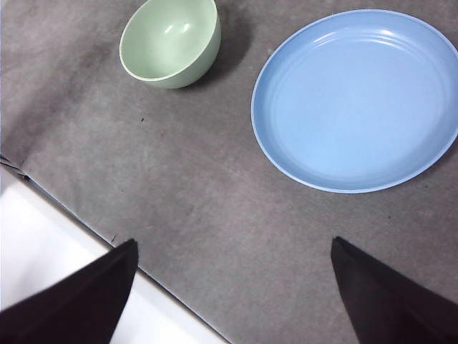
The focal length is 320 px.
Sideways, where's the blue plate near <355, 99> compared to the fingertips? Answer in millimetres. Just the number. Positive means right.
126
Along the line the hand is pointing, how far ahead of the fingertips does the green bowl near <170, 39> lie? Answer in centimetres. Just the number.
38.5
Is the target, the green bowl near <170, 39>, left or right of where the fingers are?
left
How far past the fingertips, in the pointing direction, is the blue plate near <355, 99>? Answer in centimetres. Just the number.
24.0
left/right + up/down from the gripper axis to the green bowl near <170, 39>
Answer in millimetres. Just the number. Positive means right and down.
[-90, -80]
